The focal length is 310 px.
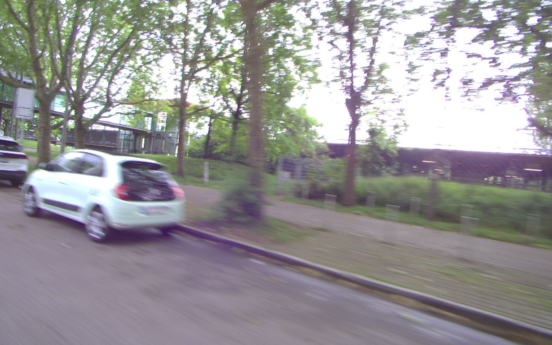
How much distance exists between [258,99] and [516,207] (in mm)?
12150

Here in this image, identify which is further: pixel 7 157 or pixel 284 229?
pixel 7 157

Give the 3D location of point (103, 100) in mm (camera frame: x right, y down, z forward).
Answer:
(-16905, -6806, 29989)

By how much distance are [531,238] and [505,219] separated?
1936 mm

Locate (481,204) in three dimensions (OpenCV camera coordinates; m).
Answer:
(9.25, 1.39, 13.72)

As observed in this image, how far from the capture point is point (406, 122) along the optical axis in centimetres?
1737

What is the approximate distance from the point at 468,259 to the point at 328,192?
9.05m

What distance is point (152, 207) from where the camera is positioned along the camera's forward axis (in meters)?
5.63

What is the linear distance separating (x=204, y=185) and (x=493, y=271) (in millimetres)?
13355

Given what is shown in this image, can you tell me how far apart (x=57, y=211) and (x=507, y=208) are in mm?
16070

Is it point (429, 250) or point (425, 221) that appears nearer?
point (429, 250)

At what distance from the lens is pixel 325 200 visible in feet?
49.8

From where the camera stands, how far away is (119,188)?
529 cm

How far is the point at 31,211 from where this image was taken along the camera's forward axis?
6.42 m

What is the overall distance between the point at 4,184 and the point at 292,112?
1831 cm

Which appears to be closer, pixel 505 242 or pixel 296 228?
pixel 296 228

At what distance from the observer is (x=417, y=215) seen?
12.8 meters

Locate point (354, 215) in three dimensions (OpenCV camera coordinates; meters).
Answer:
(3.04, 1.57, 11.73)

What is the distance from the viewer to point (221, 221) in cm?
749

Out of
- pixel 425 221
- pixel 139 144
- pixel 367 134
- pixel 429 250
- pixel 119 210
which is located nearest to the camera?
pixel 119 210

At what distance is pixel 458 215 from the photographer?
40.6ft

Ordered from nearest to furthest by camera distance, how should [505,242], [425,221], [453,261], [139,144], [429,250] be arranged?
[453,261] → [429,250] → [505,242] → [425,221] → [139,144]

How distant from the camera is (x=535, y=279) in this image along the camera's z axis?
5709mm
